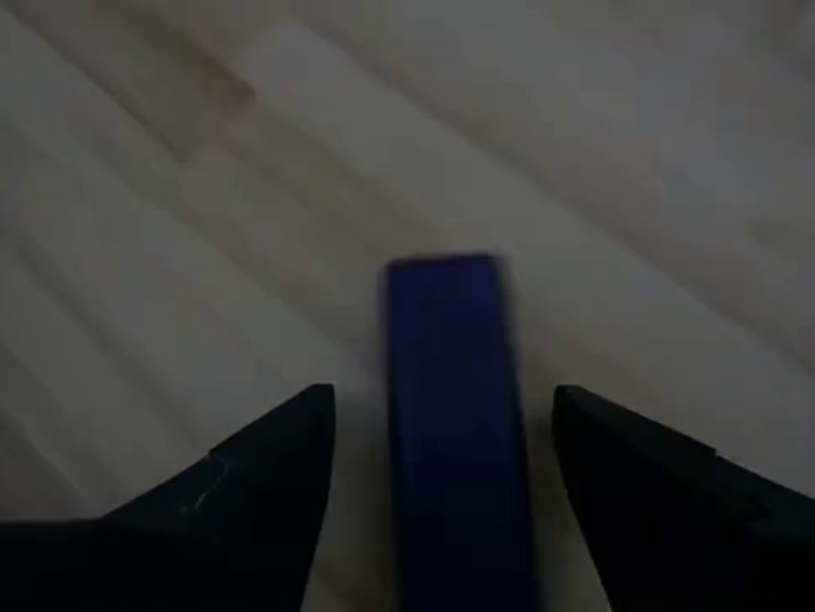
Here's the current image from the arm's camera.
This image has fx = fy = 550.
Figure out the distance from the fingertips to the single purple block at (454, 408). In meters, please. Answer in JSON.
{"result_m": 0.010}
